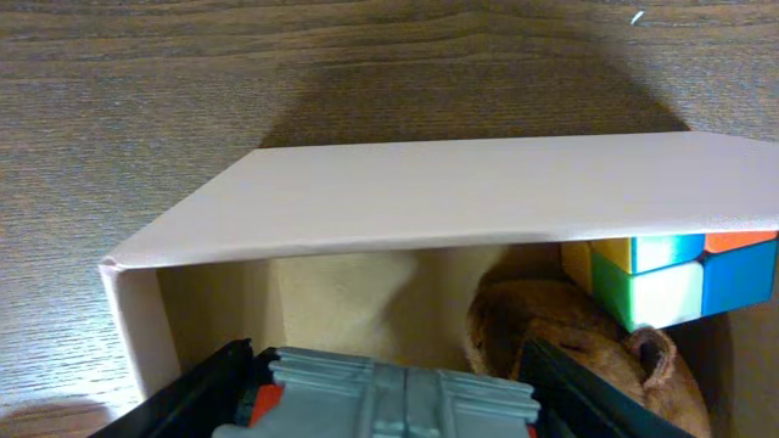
**Check whether the colourful cube near (x=739, y=269) sits less than 200mm away from the jaw tips.**
yes

